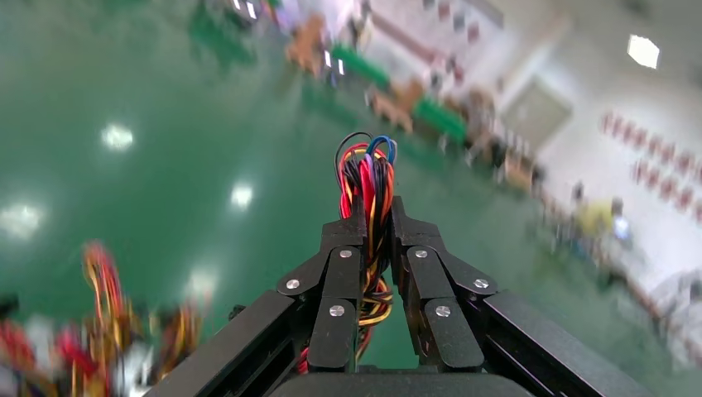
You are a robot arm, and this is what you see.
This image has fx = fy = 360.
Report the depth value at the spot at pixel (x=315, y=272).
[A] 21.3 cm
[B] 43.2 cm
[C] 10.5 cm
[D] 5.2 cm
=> [C] 10.5 cm
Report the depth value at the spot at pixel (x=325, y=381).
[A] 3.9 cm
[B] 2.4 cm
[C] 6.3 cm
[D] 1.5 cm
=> [C] 6.3 cm
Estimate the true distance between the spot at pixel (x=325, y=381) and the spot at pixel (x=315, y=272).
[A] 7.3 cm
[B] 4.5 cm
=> [B] 4.5 cm
